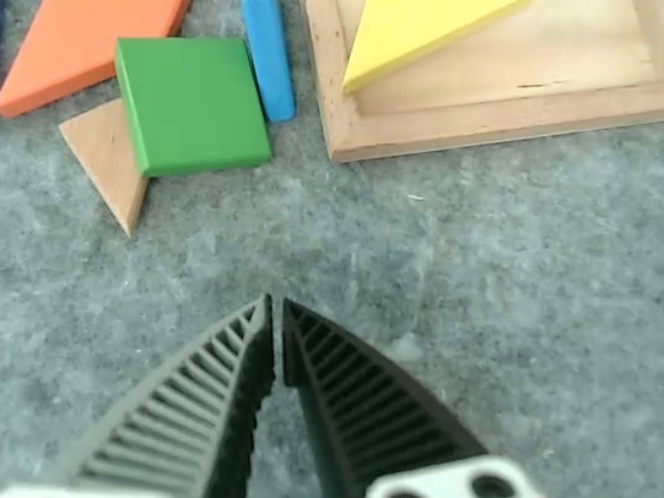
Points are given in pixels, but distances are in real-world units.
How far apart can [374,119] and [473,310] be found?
62mm

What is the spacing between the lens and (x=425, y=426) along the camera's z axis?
9.2 centimetres

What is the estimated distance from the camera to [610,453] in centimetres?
16.1

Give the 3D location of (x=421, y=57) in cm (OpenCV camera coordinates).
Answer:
(2.7, -5.8, 16.8)

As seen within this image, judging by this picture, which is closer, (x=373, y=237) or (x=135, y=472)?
(x=135, y=472)

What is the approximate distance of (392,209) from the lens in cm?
16.2

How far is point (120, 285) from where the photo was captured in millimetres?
151

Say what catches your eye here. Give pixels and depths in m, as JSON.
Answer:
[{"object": "pale wooden triangle", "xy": [109, 162], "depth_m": 0.152}, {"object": "green square", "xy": [190, 104], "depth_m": 0.151}]

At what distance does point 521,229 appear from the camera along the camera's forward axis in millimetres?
165

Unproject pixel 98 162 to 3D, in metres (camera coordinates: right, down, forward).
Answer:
(-0.064, -0.024, 0.151)

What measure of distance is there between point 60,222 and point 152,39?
56 millimetres

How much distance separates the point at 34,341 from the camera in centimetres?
14.6

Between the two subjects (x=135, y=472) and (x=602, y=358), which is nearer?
(x=135, y=472)

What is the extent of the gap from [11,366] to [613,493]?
0.17 m

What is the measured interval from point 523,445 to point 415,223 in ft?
0.23

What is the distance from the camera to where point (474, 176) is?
166mm

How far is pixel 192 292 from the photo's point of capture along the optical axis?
6.04 inches
